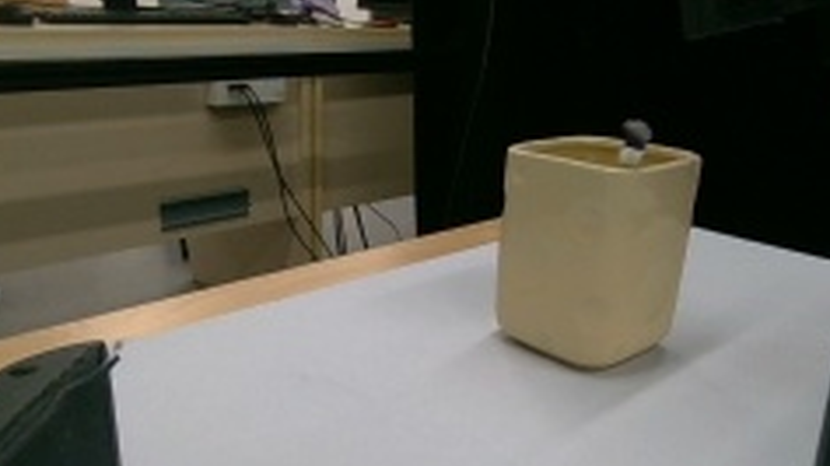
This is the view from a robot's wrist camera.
The cream square cup never gets reached by a sideways scan starting at the image centre if the scan goes which way, right or left? Return JSON.
=> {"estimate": "left"}
To move the cream square cup toward the middle of the image, do I slide it right or left? Return JSON.
=> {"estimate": "left"}
